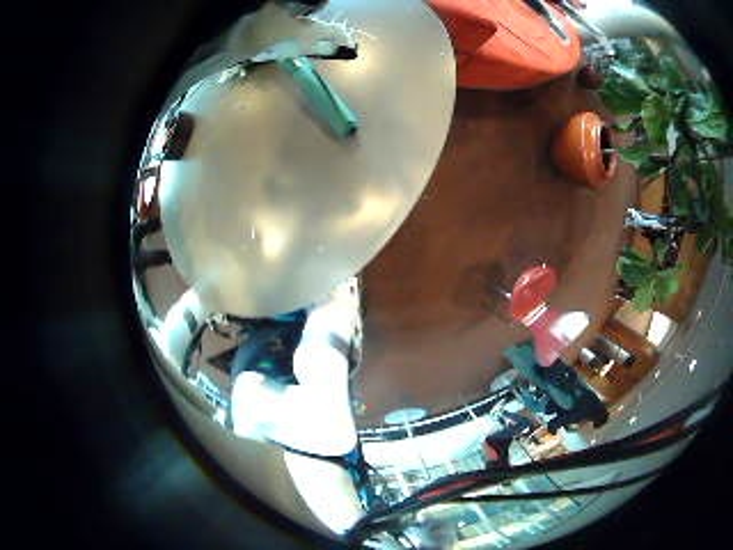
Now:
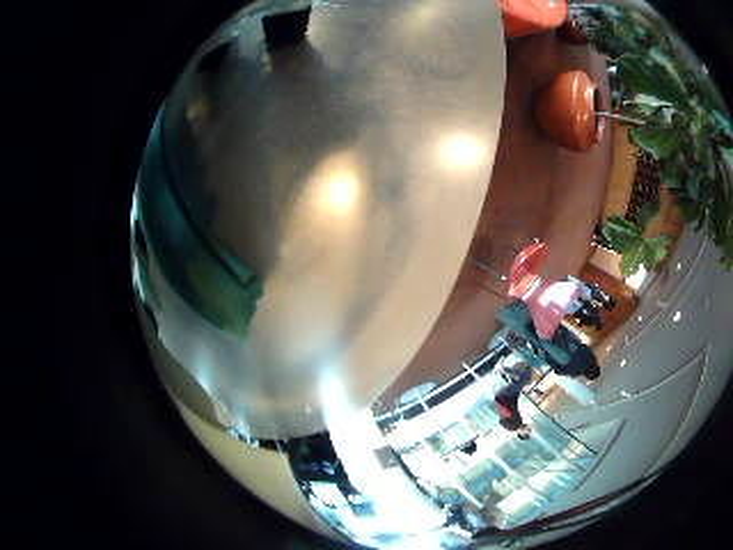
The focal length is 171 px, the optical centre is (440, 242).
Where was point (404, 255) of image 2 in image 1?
[404, 154]
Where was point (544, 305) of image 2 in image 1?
[547, 333]
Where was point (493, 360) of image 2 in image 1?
[493, 403]
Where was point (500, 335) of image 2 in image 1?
[506, 378]
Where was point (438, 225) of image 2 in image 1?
[417, 149]
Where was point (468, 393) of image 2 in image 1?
[460, 432]
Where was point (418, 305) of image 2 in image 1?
[405, 179]
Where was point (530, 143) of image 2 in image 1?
[546, 180]
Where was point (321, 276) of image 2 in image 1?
[379, 150]
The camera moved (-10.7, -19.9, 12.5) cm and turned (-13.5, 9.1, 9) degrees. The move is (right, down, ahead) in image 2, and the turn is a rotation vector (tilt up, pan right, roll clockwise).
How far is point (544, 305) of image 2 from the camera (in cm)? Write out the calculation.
Match in image 1: (547, 333)
Lens distortion: too large to triangulate
Depth by eye ≈ 100.9 cm
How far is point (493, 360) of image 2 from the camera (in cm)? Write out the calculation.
Match in image 1: (493, 403)
Lens distortion: too large to triangulate
Depth by eye ≈ 272.3 cm
